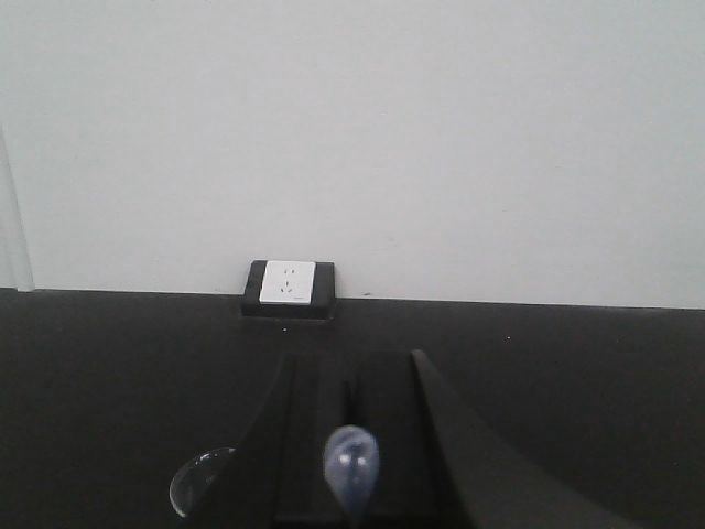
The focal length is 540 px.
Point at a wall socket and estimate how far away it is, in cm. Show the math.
Pixel: (288, 281)
Edges: (262, 281), (312, 283)
Size in the image = √((312 − 262)² + (283 − 281)²) = 50 px
True size ≈ 8.4 cm
Depth = focal length × true size / size in the image = 540 × 8.4 / 50 = 90.7 cm
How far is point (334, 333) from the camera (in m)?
0.822
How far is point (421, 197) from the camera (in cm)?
87.7
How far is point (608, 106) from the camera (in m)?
0.809
